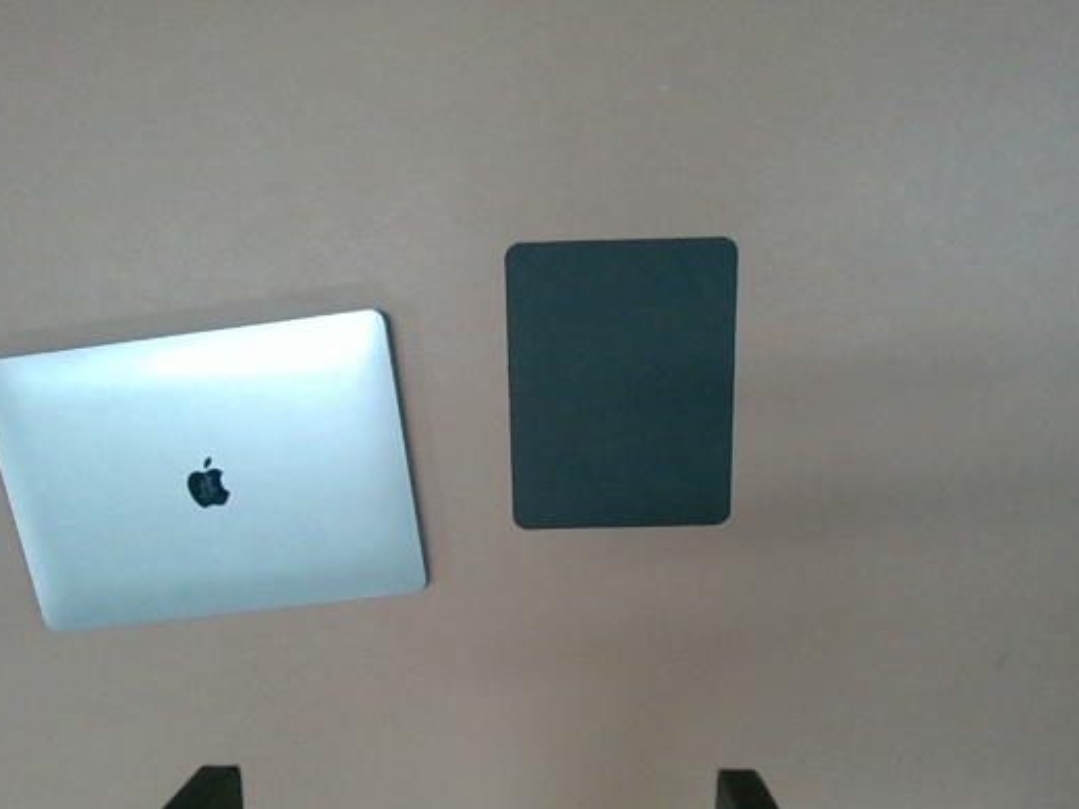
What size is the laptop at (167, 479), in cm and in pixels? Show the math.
Actual size ≈ 30.7 cm
Edge pixels: (11, 501), (406, 448)
Size in pixels = √((406 - 11)² + (501 - 448)²) = 399 px
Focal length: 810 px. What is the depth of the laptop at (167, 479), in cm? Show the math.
Distance from the camera = focal length · actual size / size in pixels = 810 · 30.7 / 399 = 62.3 cm
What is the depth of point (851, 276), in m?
0.571
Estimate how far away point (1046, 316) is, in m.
0.577
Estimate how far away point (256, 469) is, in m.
0.597
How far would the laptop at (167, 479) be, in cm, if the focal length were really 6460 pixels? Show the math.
Distance from the camera = focal length · actual size / size in pixels = 6460 · 30.7 / 399 = 497.0 cm
